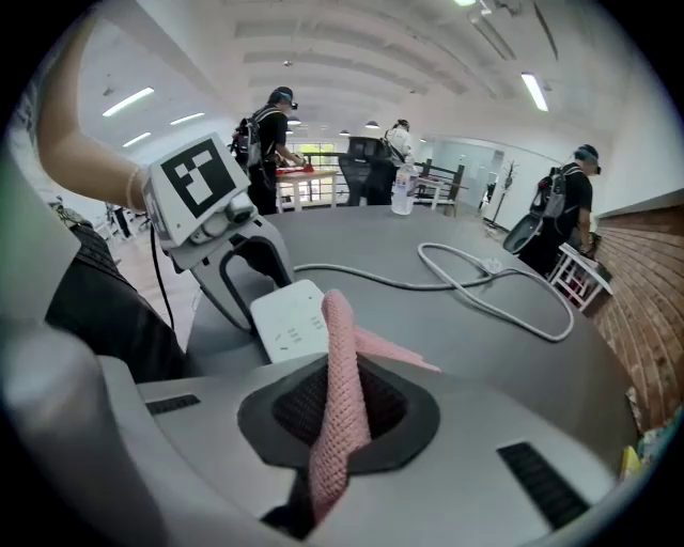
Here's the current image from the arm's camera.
If you measured from the camera, would the pink waffle-knit cloth at (x=343, y=343) or the surface at (x=279, y=338) be closer?
pink waffle-knit cloth at (x=343, y=343)
Along the viewing direction, how far away is the surface at (x=296, y=187), in m? Leave out the unit.
1.411
How far into the scene is the surface at (x=353, y=151), counting from the camera, in m? Leave out the unit.
1.118
Distance of the surface at (x=210, y=197) relative to the surface at (x=275, y=232), in m? Leave out the unit.
0.096
Find how much deeper the surface at (x=210, y=197) is than the surface at (x=305, y=401) in this image. [m] Leave out the unit.
0.047
